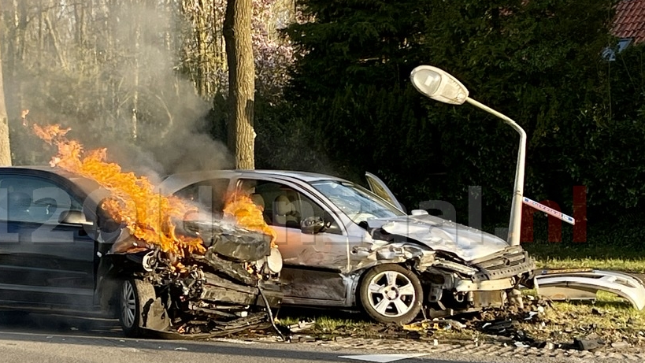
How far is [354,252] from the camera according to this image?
10.1 metres

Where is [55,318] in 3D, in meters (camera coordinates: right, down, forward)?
(-3.02, 1.55, 11.06)

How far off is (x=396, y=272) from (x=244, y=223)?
166 centimetres

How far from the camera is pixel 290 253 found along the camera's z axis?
1025cm

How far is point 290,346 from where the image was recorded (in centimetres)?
898

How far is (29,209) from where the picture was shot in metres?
10.1

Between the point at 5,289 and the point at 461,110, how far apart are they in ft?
45.5

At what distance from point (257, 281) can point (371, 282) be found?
3.79 feet

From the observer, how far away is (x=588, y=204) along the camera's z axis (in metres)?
21.6

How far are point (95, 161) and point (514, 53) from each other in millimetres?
12056

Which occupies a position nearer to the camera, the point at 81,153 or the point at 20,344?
the point at 20,344

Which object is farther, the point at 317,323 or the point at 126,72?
the point at 126,72

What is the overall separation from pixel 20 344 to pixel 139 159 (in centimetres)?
946

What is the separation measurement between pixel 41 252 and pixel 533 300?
17.1ft

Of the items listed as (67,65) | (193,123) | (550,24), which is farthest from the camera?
(67,65)

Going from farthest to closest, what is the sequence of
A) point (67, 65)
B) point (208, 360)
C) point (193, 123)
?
point (67, 65) → point (193, 123) → point (208, 360)

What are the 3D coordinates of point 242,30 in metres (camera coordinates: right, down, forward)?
(-1.15, -2.15, 14.20)

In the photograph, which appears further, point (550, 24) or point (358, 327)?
point (550, 24)

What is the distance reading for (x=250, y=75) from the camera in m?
14.3

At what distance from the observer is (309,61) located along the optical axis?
26.1m

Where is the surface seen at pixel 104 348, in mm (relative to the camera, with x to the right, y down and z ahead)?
(-1960, 1501, 8794)

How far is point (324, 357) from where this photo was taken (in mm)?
8403

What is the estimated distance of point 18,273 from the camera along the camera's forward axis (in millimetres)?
9883
